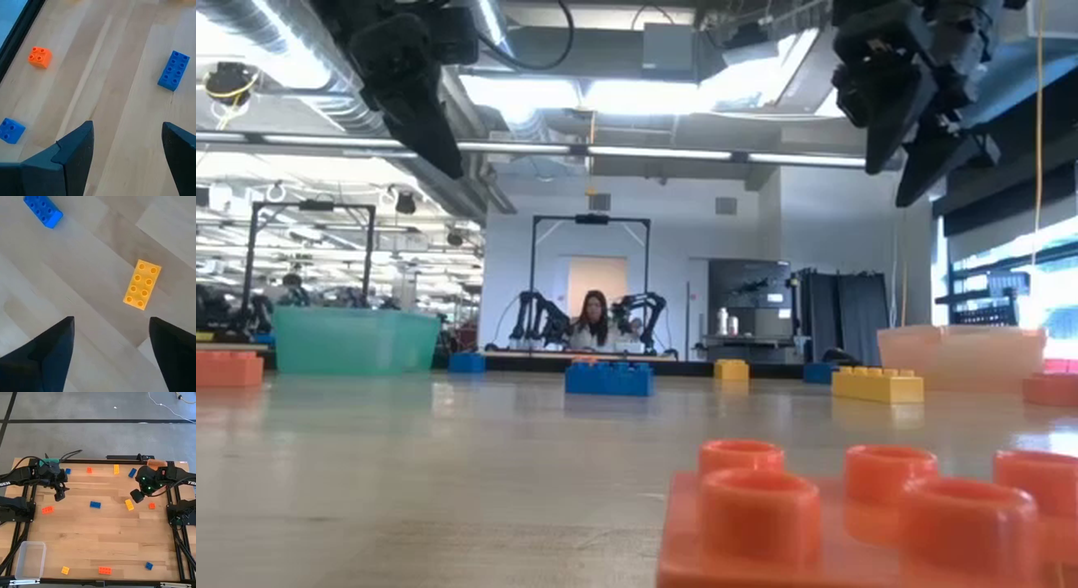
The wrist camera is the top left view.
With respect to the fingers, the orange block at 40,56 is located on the left.
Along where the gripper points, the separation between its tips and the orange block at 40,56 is 23.8 cm.
